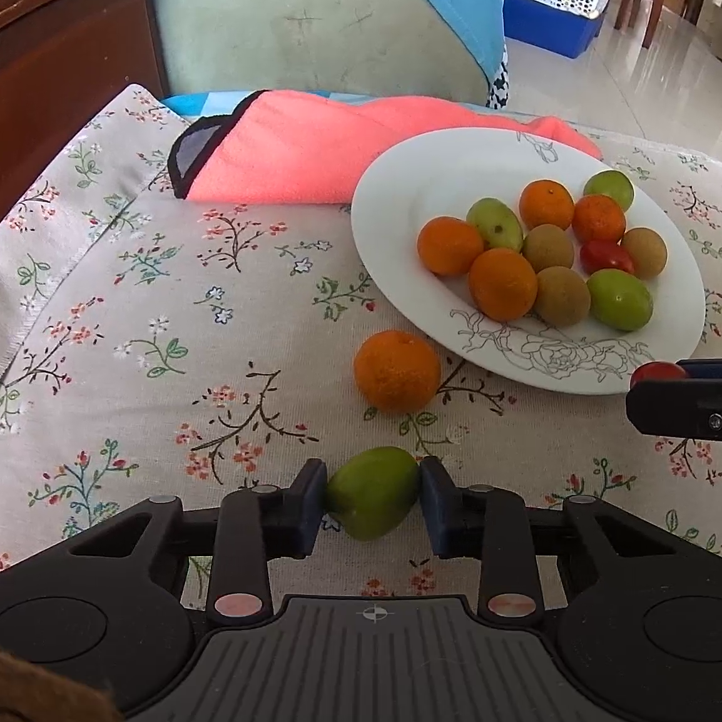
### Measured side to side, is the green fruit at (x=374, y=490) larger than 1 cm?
Yes

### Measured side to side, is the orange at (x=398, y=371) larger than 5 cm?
No

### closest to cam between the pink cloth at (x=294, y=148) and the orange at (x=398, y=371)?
The orange

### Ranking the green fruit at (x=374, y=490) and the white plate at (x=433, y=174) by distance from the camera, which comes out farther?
The white plate

